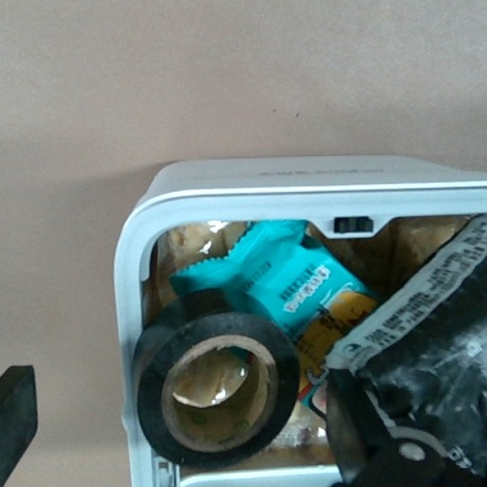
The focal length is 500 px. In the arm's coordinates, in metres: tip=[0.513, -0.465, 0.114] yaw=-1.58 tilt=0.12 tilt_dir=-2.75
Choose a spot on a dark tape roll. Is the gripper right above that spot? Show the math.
Dark tape roll: pixel (216, 436)
Where the gripper would land: (182, 399)
Offset right in the image: about 0.010 m
Offset up in the image: about -0.009 m
Image right, in the arm's axes = (cos(yaw), sin(yaw)) = (cos(-1.58), sin(-1.58)) = (-0.009, -1.000)
Image up, in the arm's axes = (-sin(yaw), cos(yaw)) = (1.000, -0.009)
Move = offset right * image right + offset up * image up = 0.010 * (-0.009, -1.000) + (-0.009) * (1.000, -0.009) = (-0.009, -0.010) m
New position = tip + move = (0.513, -0.465) + (-0.009, -0.010) = (0.504, -0.475) m
Distance to move = sqrt((-0.009)^2 + (-0.010)^2) = 0.013 m
Lined up (within 0.02 m)? 0.013 < 0.02, so yes
